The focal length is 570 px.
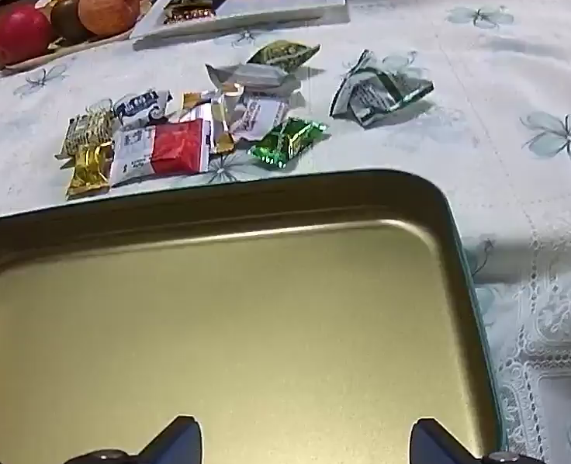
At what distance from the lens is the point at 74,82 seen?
2.003 feet

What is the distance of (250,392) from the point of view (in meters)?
0.260

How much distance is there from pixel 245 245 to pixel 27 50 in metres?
0.529

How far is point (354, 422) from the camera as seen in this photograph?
0.784ft

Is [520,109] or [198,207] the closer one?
[198,207]

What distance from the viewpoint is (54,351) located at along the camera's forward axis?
0.983 ft

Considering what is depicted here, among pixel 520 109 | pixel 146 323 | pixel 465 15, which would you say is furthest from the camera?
pixel 465 15

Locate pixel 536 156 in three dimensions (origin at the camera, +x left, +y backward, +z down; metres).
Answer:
(-0.172, -0.373, -0.055)

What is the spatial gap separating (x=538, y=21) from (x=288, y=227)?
418 millimetres

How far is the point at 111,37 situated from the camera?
70.6 cm

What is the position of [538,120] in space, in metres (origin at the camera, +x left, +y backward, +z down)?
(-0.190, -0.405, -0.088)

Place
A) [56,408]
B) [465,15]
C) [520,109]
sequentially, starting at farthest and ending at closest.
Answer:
[465,15]
[520,109]
[56,408]

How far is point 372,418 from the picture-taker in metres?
0.239

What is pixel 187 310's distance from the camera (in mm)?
307

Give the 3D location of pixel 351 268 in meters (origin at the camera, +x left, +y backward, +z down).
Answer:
(-0.035, -0.310, 0.019)

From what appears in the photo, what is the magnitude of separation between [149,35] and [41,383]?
0.473m

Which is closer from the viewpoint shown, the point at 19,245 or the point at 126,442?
the point at 126,442

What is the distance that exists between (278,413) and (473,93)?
32.3cm

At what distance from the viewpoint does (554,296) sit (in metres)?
0.287

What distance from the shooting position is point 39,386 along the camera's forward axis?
0.925ft

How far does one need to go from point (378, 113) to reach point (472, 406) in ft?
0.850

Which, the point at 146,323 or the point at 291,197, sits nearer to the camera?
the point at 146,323

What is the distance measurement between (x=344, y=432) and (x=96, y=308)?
164mm
